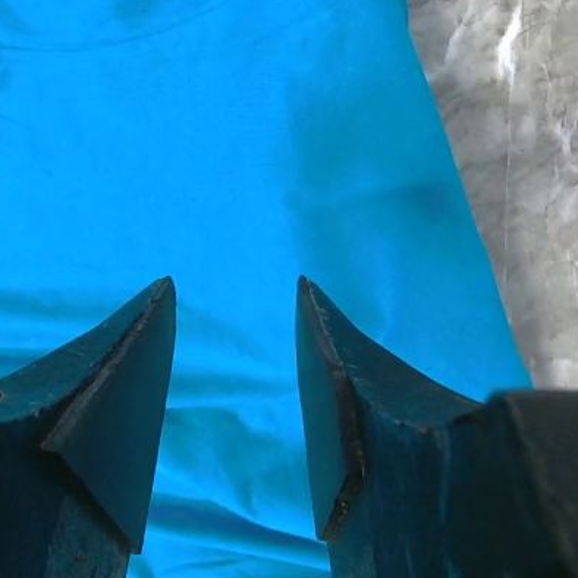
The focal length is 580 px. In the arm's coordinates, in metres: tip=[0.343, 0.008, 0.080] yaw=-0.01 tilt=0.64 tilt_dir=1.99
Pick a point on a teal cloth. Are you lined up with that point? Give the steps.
Teal cloth: pixel (145, 78)
Spot straight below the gripper: (298, 220)
Offset right in the picture ≈ -0.059 m
Offset up in the picture ≈ 0.050 m
Picture right, in the arm's axes = (cos(yaw), sin(yaw)) = (cos(-0.01), sin(-0.01)) = (1.000, -0.010)
Picture up, in the arm's axes = (-sin(yaw), cos(yaw)) = (0.010, 1.000)
Move = offset right × picture right + offset up × picture up = -0.059 × (1.000, -0.010) + 0.050 × (0.010, 1.000) = (-0.058, 0.051) m
New position = tip + move = (0.343, 0.008) + (-0.058, 0.051) = (0.285, 0.059) m
Length of the move = √((-0.058)² + 0.051²) = 0.077 m
Lined up (within 0.02 m)? 0.077 ≥ 0.02, so no
